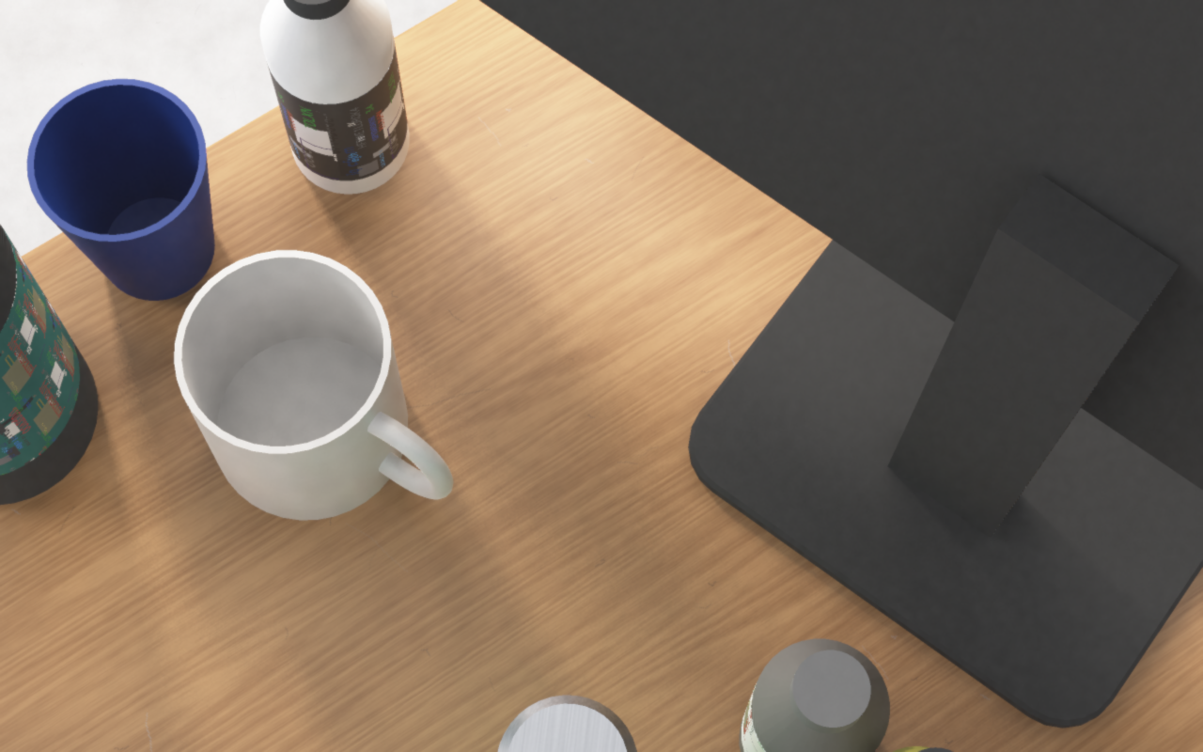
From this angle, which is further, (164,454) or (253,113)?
(253,113)

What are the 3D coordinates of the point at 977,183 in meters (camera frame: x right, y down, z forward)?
(0.132, -0.067, 0.770)

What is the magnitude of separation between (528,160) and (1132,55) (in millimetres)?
438

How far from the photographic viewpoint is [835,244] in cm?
101.6

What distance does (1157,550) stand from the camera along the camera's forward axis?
97.0cm

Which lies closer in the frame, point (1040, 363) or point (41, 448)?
point (1040, 363)

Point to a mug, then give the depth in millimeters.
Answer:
(298, 385), 996 millimeters

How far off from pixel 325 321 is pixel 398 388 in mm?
63

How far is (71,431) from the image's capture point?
3.155 feet

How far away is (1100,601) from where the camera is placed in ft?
3.155

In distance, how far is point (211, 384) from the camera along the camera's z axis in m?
0.968

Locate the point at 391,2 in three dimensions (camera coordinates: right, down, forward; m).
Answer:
(-0.185, -0.328, 1.929)

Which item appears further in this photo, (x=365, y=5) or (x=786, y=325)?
(x=786, y=325)

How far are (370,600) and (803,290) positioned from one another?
0.793ft

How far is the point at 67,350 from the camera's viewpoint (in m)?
0.936

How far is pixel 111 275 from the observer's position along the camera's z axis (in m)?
0.982

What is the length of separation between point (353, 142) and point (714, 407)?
201mm

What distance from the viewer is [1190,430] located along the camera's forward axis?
0.820 m
